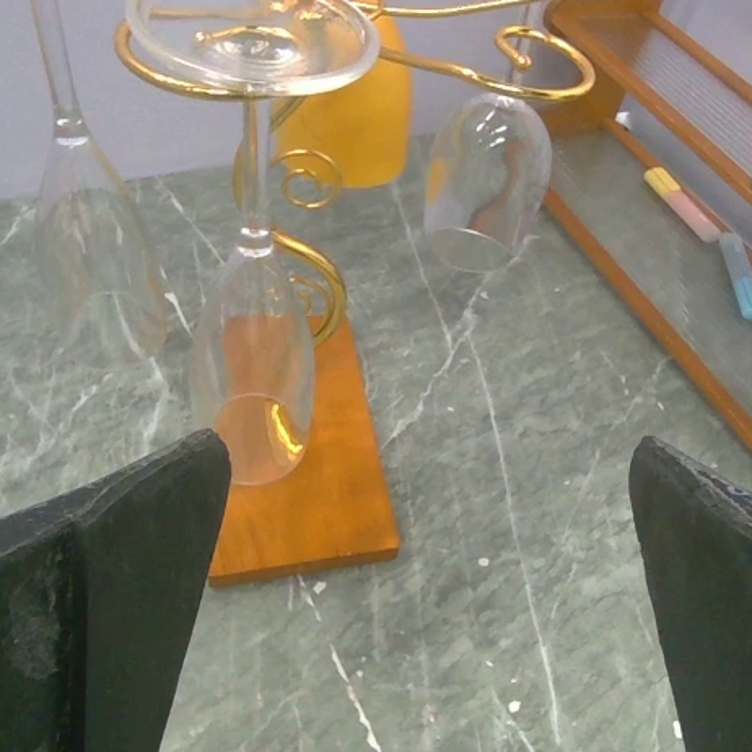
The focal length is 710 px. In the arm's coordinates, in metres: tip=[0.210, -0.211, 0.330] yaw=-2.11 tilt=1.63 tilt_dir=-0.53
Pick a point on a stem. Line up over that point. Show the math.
Stem: pixel (70, 129)
Where the gripper would land: below the image
Offset right in the image ~ -0.142 m
Offset up in the image ~ 0.171 m
Image right, in the arm's axes = (cos(yaw), sin(yaw)) = (cos(-2.11), sin(-2.11)) = (-0.513, -0.858)
Image up, in the arm's axes = (-sin(yaw), cos(yaw)) = (0.858, -0.513)
Move = offset right * image right + offset up * image up = -0.142 * (-0.513, -0.858) + 0.171 * (0.858, -0.513) = (0.220, 0.034) m
Target = tip + move = (0.210, -0.211) + (0.220, 0.034) = (0.430, -0.177) m
Distance to move = sqrt(0.220**2 + 0.034**2) = 0.223 m
Lined up before moving (within 0.02 m)? 0.223 >= 0.02, so no
